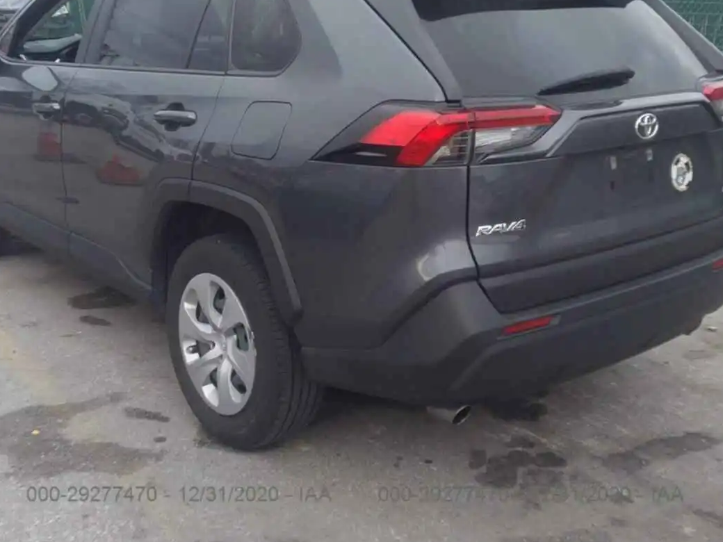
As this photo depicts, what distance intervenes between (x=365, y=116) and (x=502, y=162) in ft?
1.41

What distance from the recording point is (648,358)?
465cm

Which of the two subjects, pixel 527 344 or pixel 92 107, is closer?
pixel 527 344

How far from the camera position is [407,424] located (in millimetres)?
4010

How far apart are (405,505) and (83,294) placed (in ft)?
8.98

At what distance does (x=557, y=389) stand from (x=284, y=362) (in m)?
1.45

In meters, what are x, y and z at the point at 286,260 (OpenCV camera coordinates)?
(-0.24, -0.04, 3.24)

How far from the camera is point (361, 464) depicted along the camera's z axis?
12.1ft

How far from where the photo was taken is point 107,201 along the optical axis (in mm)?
4200

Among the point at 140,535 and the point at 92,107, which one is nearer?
the point at 140,535

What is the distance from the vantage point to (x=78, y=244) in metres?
4.56

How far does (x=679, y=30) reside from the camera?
12.5 ft

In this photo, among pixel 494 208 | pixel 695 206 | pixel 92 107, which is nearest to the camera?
pixel 494 208

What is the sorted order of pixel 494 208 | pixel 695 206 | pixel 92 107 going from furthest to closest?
pixel 92 107, pixel 695 206, pixel 494 208

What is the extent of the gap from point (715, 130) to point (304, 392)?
1.75 metres

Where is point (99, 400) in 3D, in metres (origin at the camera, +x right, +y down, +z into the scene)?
(-1.10, 0.54, 4.21)

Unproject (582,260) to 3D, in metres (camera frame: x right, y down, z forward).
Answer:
(0.70, -0.03, 3.15)

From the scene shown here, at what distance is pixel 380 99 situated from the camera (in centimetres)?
296

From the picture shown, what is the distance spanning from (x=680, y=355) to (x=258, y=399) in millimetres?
2226

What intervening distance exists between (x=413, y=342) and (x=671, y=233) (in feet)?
3.51

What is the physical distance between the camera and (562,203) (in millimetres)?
3067

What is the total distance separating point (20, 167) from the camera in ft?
16.2

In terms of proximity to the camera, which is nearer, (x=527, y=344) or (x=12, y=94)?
(x=527, y=344)
